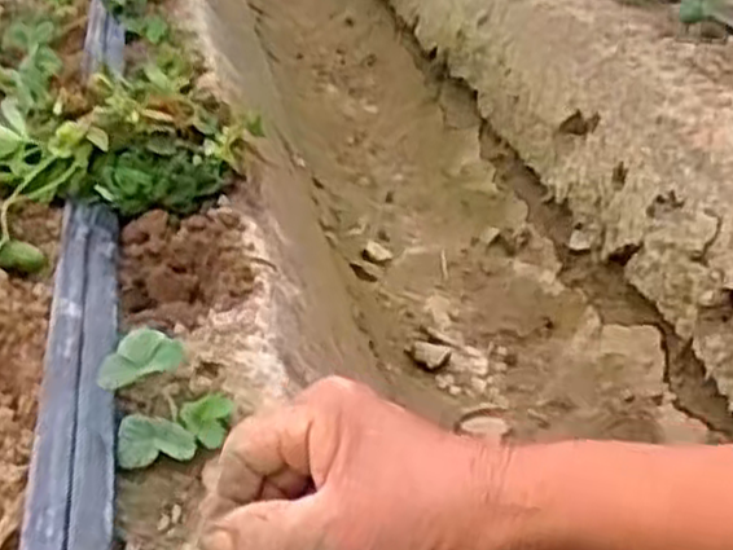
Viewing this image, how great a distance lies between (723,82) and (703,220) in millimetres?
280

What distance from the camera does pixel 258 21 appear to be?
204.9 centimetres

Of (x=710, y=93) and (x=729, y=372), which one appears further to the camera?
(x=710, y=93)

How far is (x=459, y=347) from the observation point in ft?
3.955

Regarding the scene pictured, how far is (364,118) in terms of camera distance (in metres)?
1.777

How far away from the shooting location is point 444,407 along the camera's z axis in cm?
110.5

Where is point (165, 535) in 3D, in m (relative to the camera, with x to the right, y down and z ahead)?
(-0.110, 0.143, 0.556)

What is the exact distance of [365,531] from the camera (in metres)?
0.368

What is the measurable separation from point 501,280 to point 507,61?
428 mm

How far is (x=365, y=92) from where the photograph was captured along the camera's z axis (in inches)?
73.02

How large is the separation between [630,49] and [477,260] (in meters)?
0.352

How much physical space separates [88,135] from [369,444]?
1.821ft

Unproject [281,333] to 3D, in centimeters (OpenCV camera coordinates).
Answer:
(-6.1, 4.2, 72.9)

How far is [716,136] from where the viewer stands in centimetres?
111.3

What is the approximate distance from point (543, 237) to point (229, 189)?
1.810 ft

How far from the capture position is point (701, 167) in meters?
1.103

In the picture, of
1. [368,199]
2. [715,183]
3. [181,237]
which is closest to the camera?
[181,237]

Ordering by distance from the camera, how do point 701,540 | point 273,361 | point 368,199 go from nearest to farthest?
point 701,540 → point 273,361 → point 368,199

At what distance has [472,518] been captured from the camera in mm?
371

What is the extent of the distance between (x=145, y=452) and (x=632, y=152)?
31.52 inches

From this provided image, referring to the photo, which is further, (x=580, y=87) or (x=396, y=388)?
(x=580, y=87)

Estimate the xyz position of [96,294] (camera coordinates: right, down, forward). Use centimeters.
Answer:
(-19.4, 1.4, 72.3)

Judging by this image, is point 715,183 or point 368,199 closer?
point 715,183
